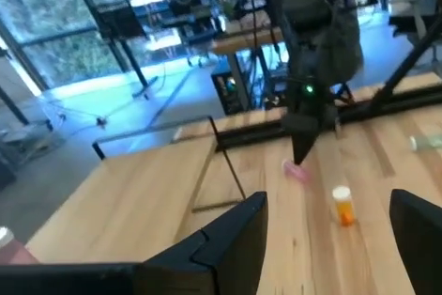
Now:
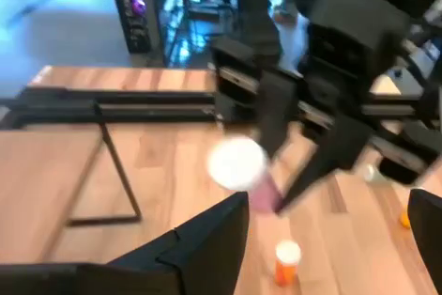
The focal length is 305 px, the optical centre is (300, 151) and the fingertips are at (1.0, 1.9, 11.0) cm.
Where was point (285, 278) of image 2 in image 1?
[348, 220]
